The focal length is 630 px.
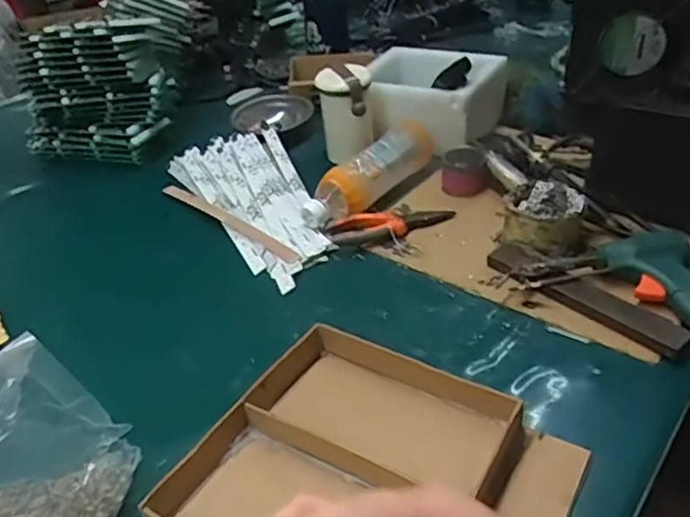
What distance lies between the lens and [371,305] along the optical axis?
0.655 meters

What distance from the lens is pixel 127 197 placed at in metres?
0.891

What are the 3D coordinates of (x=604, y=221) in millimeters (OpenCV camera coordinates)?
(284, -41, 696)

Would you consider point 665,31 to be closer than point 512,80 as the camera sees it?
Yes

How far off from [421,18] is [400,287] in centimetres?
100.4

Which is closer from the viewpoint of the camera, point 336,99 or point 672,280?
point 672,280

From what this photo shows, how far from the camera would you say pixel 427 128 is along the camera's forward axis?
2.840ft

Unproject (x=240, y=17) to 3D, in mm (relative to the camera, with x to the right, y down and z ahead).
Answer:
(-210, -485, 1279)

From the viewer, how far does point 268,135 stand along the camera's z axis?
0.927 metres

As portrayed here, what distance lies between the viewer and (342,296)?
0.664 m

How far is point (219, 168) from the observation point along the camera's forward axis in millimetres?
864

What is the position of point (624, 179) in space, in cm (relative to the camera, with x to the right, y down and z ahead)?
(34.5, -9.8, 78.1)

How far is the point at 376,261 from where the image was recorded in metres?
0.719

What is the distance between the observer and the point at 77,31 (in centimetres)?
89.0

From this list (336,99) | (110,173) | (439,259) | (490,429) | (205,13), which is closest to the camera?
(490,429)

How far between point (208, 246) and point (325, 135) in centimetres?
25.8

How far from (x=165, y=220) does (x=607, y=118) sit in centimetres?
55.3

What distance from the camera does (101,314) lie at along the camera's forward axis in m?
0.693

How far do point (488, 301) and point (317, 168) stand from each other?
41.8cm

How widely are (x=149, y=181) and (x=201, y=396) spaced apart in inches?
17.24

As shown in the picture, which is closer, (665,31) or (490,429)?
(490,429)

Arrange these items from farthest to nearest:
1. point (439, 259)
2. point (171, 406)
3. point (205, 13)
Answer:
1. point (205, 13)
2. point (439, 259)
3. point (171, 406)

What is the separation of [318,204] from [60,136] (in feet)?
1.566
